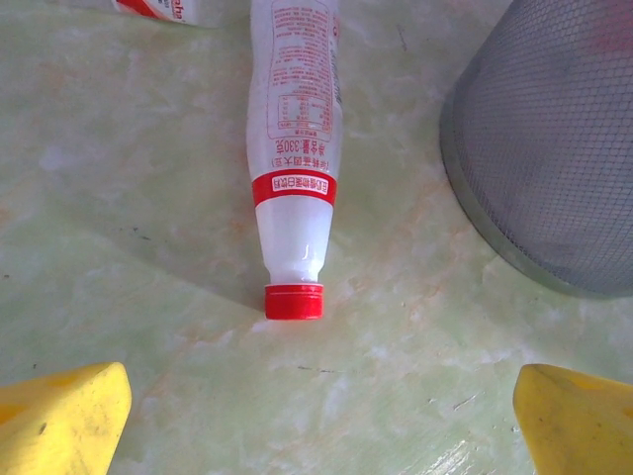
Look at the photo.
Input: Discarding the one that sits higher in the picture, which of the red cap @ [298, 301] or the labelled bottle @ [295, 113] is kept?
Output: The red cap
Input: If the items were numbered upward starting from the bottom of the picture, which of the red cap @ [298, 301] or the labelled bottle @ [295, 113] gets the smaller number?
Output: The red cap
